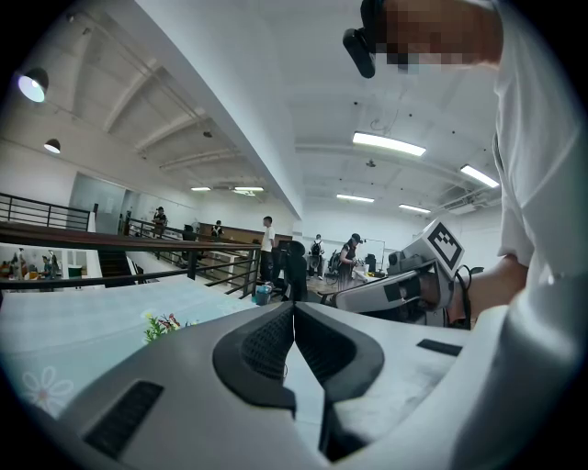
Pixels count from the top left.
**Question:** Does pixel (331, 172) appear closer to the camera than pixel (268, 163) in this picture? Answer yes or no.
**Answer:** No

**Question:** Looking at this photo, what's the depth of pixel (381, 315), in metres? Tell me briefly.
**Answer:** Somewhere near 0.15 metres.

**Question:** depth from camera for pixel (344, 210)
In metres, please. Tell me briefly.
**Answer:** Pixel (344, 210) sits about 5.21 metres away.

